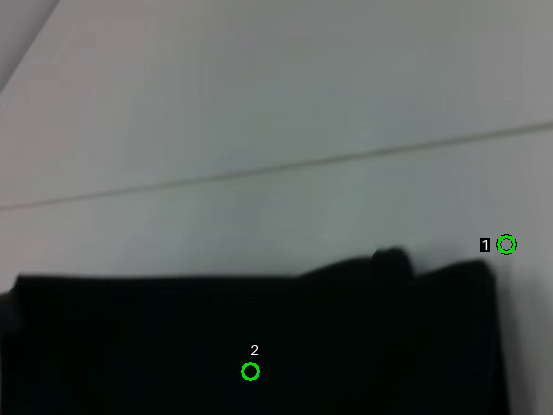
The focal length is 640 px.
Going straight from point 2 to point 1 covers 140 mm.
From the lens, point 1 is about 300 mm away.
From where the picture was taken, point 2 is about 329 mm away.
